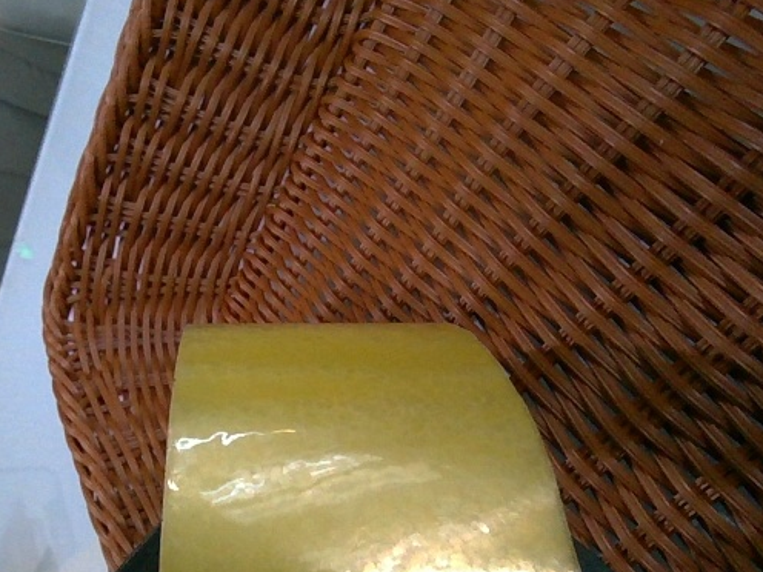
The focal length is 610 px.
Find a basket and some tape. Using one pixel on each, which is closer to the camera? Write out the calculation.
Basket: pixel (508, 192), depth ≈ 15.1 cm
Tape: pixel (362, 515), depth ≈ 7.3 cm
Depths: 7.3 < 15.1
Closer to the camera: tape
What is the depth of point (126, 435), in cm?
21.4
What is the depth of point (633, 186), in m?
0.13
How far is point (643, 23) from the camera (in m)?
0.13
